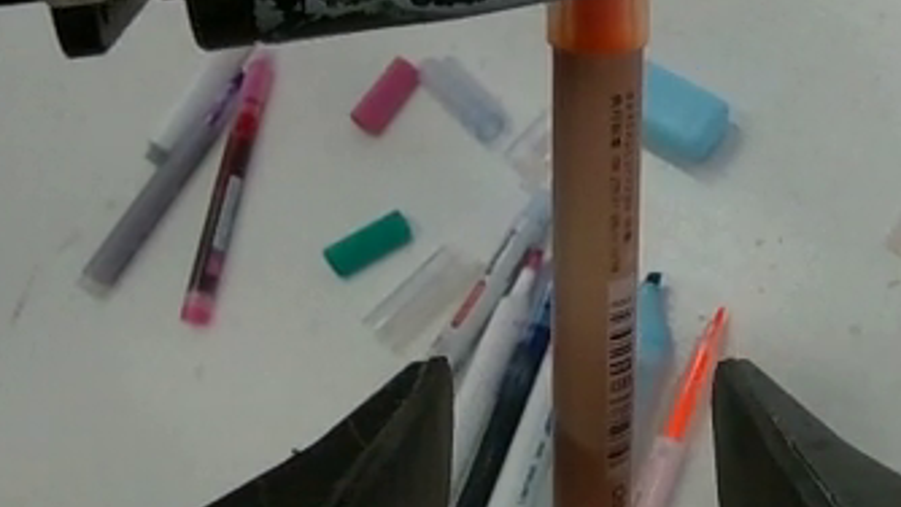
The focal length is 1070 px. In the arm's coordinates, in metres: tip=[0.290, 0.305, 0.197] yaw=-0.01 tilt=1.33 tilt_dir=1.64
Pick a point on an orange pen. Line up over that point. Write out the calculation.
Orange pen: pixel (597, 254)
Where the gripper would land: (578, 344)
Gap right in the picture ≈ 0.008 m
Gap up in the picture ≈ 0.004 m
Picture right, in the arm's axes = (cos(yaw), sin(yaw)) = (cos(-0.01), sin(-0.01)) = (1.000, -0.010)
Picture up, in the arm's axes = (-sin(yaw), cos(yaw)) = (0.010, 1.000)
Move = gap right * picture right + gap up * picture up = 0.008 * (1.000, -0.010) + 0.004 * (0.010, 1.000) = (0.008, 0.004) m
Goal = tip + move = (0.290, 0.305) + (0.008, 0.004) = (0.298, 0.309) m
Distance to move = sqrt(0.008^2 + 0.004^2) = 0.009 m
Lined up already (within 0.02 m)? 0.009 < 0.02, so yes
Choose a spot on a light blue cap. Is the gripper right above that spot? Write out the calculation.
Light blue cap: pixel (683, 111)
Where the gripper would land: (578, 344)
Gap right in the picture ≈ -0.016 m (as if seen from straight overhead; perspective puts the point's pixel right of the landing spot)
Gap up in the picture ≈ 0.135 m
Picture right, in the arm's axes = (cos(yaw), sin(yaw)) = (cos(-0.01), sin(-0.01)) = (1.000, -0.010)
Picture up, in the arm's axes = (-sin(yaw), cos(yaw)) = (0.010, 1.000)
Move = gap right * picture right + gap up * picture up = -0.016 * (1.000, -0.010) + 0.135 * (0.010, 1.000) = (-0.015, 0.135) m
Goal = tip + move = (0.290, 0.305) + (-0.015, 0.135) = (0.275, 0.440) m
Distance to move = sqrt((-0.015)^2 + 0.135^2) = 0.136 m
Lined up (within 0.02 m)? 0.136 >= 0.02, so no
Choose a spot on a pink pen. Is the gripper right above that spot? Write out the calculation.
Pink pen: pixel (225, 192)
Where the gripper would land: (578, 344)
Gap right in the picture ≈ -0.198 m
Gap up in the picture ≈ 0.134 m
Picture right, in the arm's axes = (cos(yaw), sin(yaw)) = (cos(-0.01), sin(-0.01)) = (1.000, -0.010)
Picture up, in the arm's axes = (-sin(yaw), cos(yaw)) = (0.010, 1.000)
Move = gap right * picture right + gap up * picture up = -0.198 * (1.000, -0.010) + 0.134 * (0.010, 1.000) = (-0.197, 0.136) m
Goal = tip + move = (0.290, 0.305) + (-0.197, 0.136) = (0.093, 0.441) m
Distance to move = sqrt((-0.197)^2 + 0.136^2) = 0.239 m
Lined up (within 0.02 m)? 0.239 >= 0.02, so no
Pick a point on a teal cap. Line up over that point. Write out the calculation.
Teal cap: pixel (365, 246)
Where the gripper would land: (578, 344)
Gap right in the picture ≈ -0.136 m
Gap up in the picture ≈ 0.105 m
Picture right, in the arm's axes = (cos(yaw), sin(yaw)) = (cos(-0.01), sin(-0.01)) = (1.000, -0.010)
Picture up, in the arm's axes = (-sin(yaw), cos(yaw)) = (0.010, 1.000)
Move = gap right * picture right + gap up * picture up = -0.136 * (1.000, -0.010) + 0.105 * (0.010, 1.000) = (-0.135, 0.106) m
Goal = tip + move = (0.290, 0.305) + (-0.135, 0.106) = (0.155, 0.411) m
Distance to move = sqrt((-0.135)^2 + 0.106^2) = 0.172 m
Lined up already (within 0.02 m)? 0.172 >= 0.02, so no
